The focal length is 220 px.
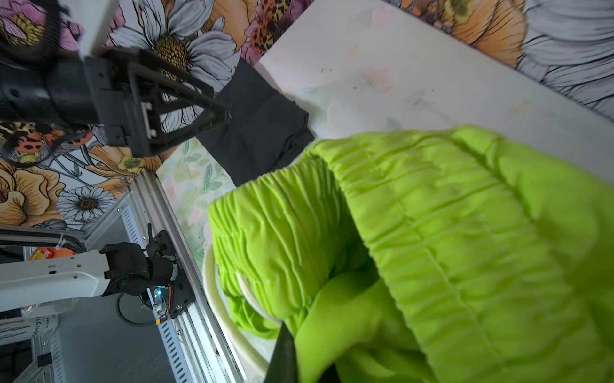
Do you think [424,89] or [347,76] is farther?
[347,76]

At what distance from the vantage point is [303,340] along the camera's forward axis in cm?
7.2

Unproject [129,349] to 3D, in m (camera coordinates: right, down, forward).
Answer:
(-0.410, 0.330, 0.510)

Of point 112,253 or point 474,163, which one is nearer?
point 474,163

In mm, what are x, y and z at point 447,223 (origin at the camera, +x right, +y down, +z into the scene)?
(45, 6, 66)

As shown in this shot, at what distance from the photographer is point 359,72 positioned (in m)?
0.477

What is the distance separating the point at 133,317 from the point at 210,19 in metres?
0.694

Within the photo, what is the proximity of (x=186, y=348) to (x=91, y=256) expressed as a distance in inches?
10.16

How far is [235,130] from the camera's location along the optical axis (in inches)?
20.61

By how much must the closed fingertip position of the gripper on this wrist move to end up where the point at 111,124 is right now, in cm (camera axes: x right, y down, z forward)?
(-16.6, -11.4, 9.4)

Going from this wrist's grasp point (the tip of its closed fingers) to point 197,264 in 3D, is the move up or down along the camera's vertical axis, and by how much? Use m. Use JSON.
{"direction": "down", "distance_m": 0.088}

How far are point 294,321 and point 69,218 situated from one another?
82.9 cm

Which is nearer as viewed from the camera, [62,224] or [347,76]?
[347,76]

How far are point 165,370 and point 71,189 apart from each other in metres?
0.490

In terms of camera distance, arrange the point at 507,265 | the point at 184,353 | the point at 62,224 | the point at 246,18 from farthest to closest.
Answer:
1. the point at 62,224
2. the point at 246,18
3. the point at 184,353
4. the point at 507,265

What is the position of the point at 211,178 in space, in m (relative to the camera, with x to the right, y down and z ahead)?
(-0.232, -0.054, 0.549)

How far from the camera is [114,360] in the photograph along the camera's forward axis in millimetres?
518

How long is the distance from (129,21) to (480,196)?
0.620 m

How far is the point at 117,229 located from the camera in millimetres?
621

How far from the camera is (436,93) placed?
0.412m

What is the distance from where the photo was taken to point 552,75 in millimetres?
344

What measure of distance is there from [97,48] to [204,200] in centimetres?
39.2

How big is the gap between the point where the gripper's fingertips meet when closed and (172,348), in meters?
0.542

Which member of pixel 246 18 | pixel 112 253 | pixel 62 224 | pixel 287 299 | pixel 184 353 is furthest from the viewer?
pixel 62 224

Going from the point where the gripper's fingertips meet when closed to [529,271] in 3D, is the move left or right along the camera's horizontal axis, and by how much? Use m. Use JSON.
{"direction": "right", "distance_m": 0.064}

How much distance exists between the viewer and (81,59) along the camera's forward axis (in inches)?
7.26

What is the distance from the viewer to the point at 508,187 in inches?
2.80
